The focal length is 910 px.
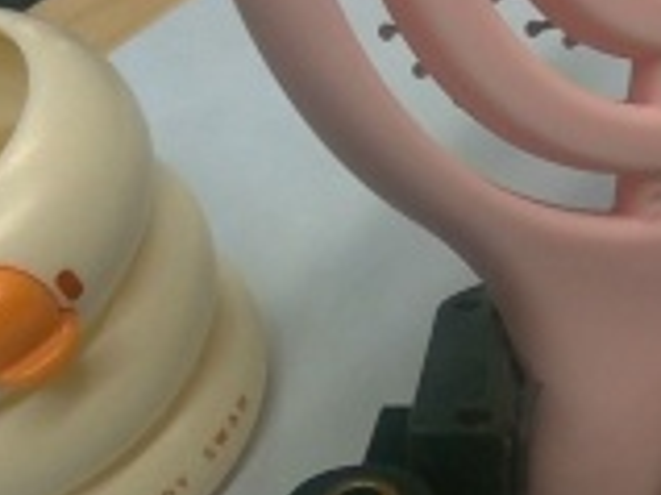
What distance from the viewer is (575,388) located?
0.08 m

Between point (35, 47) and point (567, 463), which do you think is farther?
point (35, 47)

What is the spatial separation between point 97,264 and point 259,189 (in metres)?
0.13

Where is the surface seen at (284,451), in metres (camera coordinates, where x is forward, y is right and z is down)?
(0.232, -0.011, 0.052)

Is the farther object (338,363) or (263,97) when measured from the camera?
(263,97)

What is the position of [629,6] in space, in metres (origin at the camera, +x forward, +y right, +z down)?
(0.065, 0.022, -0.018)

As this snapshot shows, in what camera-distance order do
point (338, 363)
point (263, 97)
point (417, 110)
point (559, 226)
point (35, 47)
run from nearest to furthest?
point (559, 226), point (35, 47), point (338, 363), point (417, 110), point (263, 97)

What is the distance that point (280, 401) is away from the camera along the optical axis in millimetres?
243

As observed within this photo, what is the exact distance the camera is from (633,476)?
0.271 feet

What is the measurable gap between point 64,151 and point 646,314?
0.13 m

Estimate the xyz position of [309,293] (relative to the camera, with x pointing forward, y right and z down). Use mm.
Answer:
(264, -5, 13)

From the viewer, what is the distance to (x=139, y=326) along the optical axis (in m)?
0.19

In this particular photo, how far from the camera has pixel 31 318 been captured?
164 mm

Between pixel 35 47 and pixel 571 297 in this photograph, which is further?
pixel 35 47

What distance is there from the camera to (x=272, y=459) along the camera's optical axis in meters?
0.23

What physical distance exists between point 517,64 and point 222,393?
0.534ft

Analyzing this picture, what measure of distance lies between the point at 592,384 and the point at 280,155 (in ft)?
0.77

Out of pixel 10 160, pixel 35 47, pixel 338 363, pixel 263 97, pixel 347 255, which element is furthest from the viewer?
pixel 263 97

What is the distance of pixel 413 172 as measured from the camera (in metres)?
0.07

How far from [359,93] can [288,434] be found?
17.8 centimetres

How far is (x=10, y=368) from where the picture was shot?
16.5cm

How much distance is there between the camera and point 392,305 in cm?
25.2

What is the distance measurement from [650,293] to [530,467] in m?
0.03
